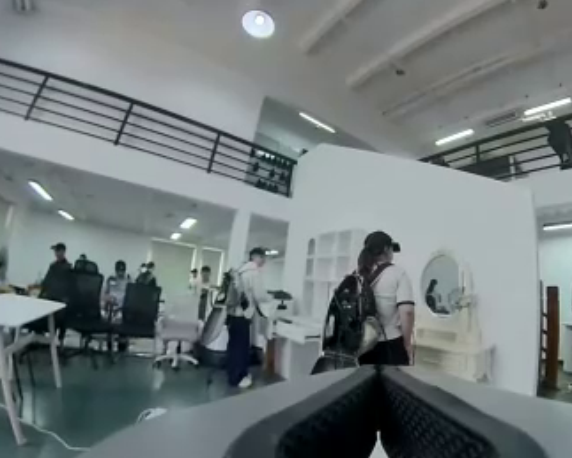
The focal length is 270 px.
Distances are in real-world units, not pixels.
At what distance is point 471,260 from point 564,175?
89.73 inches

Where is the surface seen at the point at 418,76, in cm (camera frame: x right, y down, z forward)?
(287.5, -365.0, 521.7)

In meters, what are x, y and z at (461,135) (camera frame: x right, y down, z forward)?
(4.451, -2.578, 5.785)

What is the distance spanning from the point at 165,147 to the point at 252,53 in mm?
2605

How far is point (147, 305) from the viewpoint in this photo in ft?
11.007

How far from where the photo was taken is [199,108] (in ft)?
14.862

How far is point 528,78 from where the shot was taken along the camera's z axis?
3.869 meters

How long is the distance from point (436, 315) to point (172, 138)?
444.1 centimetres

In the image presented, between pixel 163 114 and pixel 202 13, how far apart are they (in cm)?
232.1

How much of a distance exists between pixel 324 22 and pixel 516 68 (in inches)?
166.59

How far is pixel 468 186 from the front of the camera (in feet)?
6.638

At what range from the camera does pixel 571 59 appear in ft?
9.561

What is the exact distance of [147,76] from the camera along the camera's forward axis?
414.3 cm

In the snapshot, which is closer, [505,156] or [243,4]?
[505,156]

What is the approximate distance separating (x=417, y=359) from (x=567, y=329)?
9.782 ft

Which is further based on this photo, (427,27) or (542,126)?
(427,27)

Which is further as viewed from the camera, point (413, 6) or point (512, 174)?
point (413, 6)

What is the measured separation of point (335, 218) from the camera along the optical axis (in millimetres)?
3682

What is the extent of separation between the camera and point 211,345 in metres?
3.359

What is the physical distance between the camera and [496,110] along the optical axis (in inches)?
193.93

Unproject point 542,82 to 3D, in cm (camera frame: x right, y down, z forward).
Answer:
(547.0, -352.0, 374.0)
